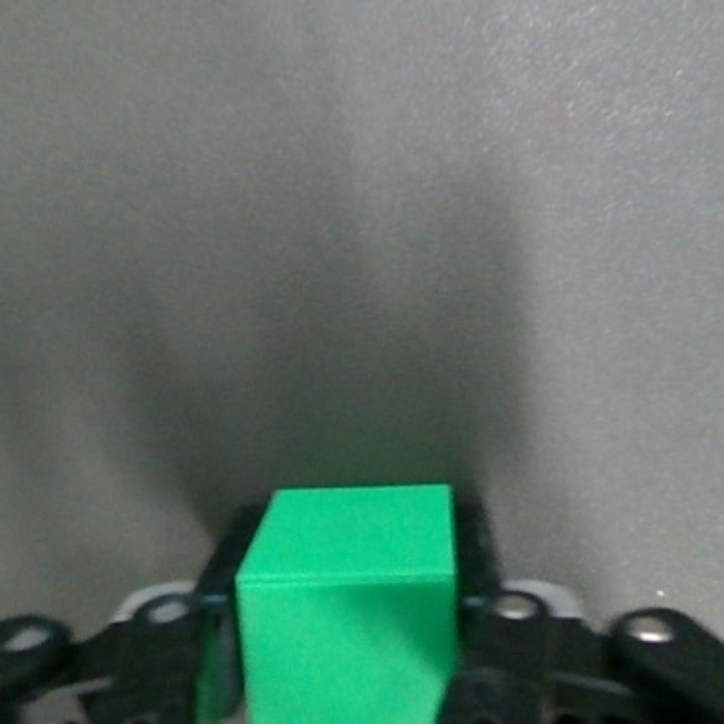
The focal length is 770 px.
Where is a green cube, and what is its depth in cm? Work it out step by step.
Position in the image: (348, 603)
Endpoints: (239, 621), (457, 621)
Span in the image = 457 - 239 = 218 px
Real span ~ 3.5 cm
Distance from the camera = focal length * real span / span in the image = 770 * 3.5 / 218 = 12.4 cm
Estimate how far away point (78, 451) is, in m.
0.152
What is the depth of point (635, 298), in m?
0.145
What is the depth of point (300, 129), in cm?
14.3
